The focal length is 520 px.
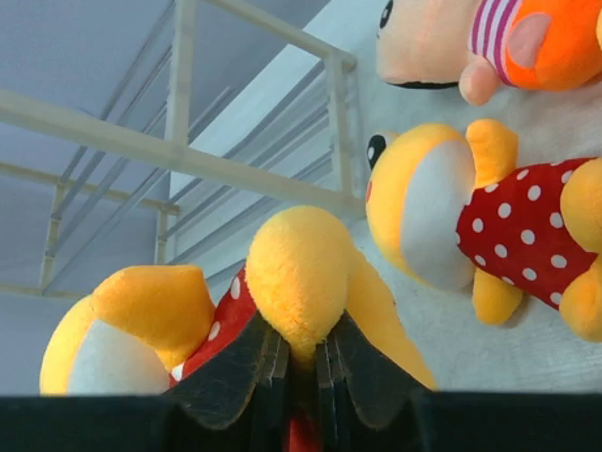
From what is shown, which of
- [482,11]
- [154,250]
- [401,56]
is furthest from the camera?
[154,250]

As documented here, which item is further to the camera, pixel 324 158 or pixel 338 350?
pixel 324 158

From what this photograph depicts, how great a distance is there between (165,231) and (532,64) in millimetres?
669

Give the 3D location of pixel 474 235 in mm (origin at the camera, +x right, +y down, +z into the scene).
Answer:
(104, 6, 306)

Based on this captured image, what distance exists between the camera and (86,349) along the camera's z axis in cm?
17.3

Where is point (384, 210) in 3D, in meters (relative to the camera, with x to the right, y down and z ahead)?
(0.055, -0.010, 0.337)

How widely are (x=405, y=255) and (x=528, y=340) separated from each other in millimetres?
95

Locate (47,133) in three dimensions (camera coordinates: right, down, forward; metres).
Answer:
(-0.165, -0.060, 0.336)

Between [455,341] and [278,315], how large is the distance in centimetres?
29.0

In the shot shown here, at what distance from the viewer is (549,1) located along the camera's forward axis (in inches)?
11.38

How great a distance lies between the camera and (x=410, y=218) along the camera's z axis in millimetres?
324

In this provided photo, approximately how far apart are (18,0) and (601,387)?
2.409 feet

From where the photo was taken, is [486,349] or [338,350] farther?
[486,349]

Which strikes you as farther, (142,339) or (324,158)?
(324,158)

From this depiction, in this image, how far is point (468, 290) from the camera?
371 millimetres

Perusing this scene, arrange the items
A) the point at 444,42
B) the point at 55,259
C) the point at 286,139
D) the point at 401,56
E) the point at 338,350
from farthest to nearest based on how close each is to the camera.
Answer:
the point at 55,259, the point at 286,139, the point at 401,56, the point at 444,42, the point at 338,350

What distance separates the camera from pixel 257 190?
423 mm

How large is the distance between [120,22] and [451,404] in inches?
29.43

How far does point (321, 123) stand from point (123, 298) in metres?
0.447

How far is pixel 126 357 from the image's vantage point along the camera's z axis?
16.9 cm

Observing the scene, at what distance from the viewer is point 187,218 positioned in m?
0.817

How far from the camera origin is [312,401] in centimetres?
11.6

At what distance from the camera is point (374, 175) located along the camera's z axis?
355 millimetres
